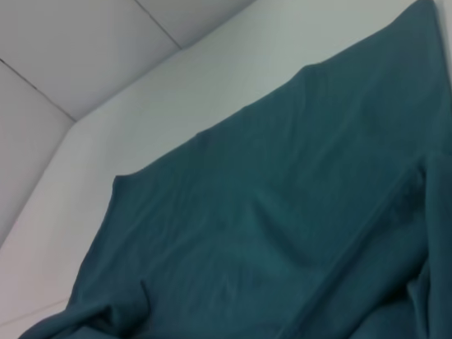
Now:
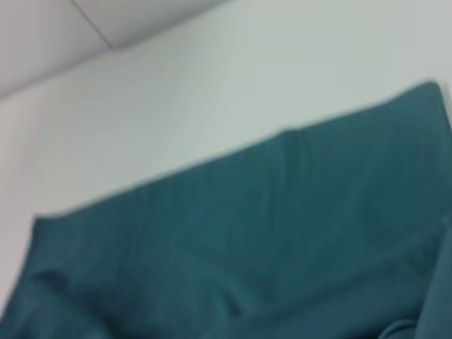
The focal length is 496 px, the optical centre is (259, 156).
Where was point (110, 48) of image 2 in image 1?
[177, 46]
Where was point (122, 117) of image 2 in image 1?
[183, 94]
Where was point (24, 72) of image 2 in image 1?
[110, 80]
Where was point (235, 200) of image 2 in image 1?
[266, 129]
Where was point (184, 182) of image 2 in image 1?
[228, 127]
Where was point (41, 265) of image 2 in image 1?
[119, 214]
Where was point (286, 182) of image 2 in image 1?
[308, 105]
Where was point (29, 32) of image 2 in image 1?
[110, 42]
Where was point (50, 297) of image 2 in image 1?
[124, 234]
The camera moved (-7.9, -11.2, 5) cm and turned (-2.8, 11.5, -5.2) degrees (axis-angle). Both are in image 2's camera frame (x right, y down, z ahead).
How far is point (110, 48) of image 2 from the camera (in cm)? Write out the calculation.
In image 1: (177, 46)
Lens distortion: small
Without the rotation = (177, 46) rotated by (2.8, -11.5, 5.2) degrees = (81, 1)
Parallax in y = 1 − 48 = -47 px
Pixels from centre = 1 − 156 = -155 px
Depth = (focal length × move down − pixels from centre × move ahead) / parallax = (496 × (-11.2) − (-155) × 5) / (-47) = (-5555.2 − (-775)) / (-47) = -4780.2 / (-47) = 101.7 cm
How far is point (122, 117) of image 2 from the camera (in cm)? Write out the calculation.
In image 1: (183, 94)
Lens distortion: small
Without the rotation = (183, 94) rotated by (2.8, -11.5, 5.2) degrees = (83, 53)
Parallax in y = 53 − 117 = -64 px
Pixels from centre = 53 − 156 = -103 px
Depth = (focal length × move down − pixels from centre × move ahead) / parallax = (496 × (-11.2) − (-103) × 5) / (-64) = (-5555.2 − (-515)) / (-64) = -5040.2 / (-64) = 78.8 cm
